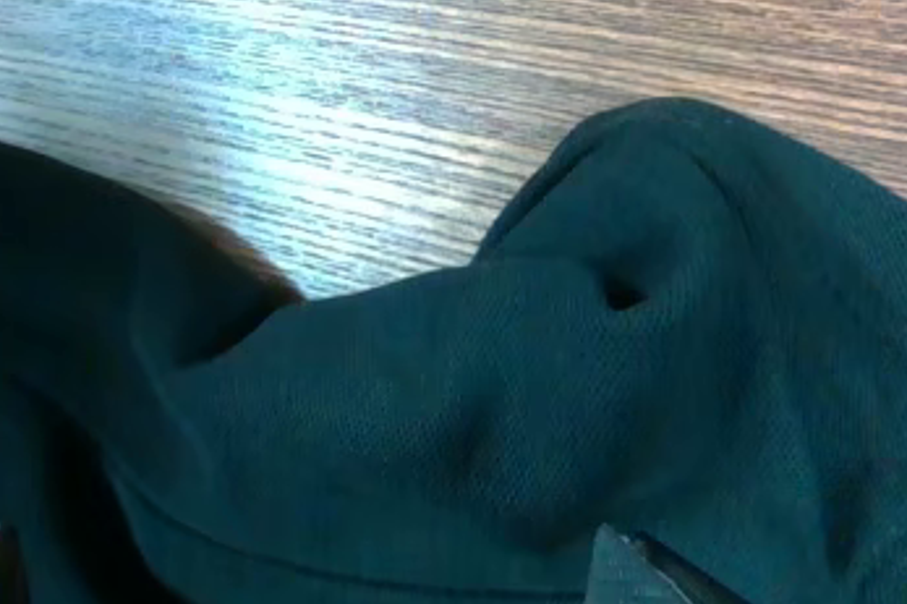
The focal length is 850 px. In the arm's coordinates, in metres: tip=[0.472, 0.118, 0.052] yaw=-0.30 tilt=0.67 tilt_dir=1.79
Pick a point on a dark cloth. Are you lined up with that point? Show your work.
Dark cloth: at (827, 445)
Going straight down, the gripper lands at: (443, 504)
Error right in the image ≈ 0.058 m
Error up in the image ≈ 0.011 m
Image right, in the arm's axes = (cos(yaw), sin(yaw)) = (cos(-0.30), sin(-0.30)) = (0.955, -0.296)
Image up, in the arm's axes = (-sin(yaw), cos(yaw)) = (0.296, 0.955)
Move = error right * image right + error up * image up = 0.058 * (0.955, -0.296) + 0.011 * (0.296, 0.955) = (0.059, -0.007) m
New position = tip + move = (0.472, 0.118) + (0.059, -0.007) = (0.531, 0.111) m
Length of the move = sqrt(0.059^2 + (-0.007)^2) = 0.059 m
Lined up (within 0.02 m)? 0.059 >= 0.02, so no
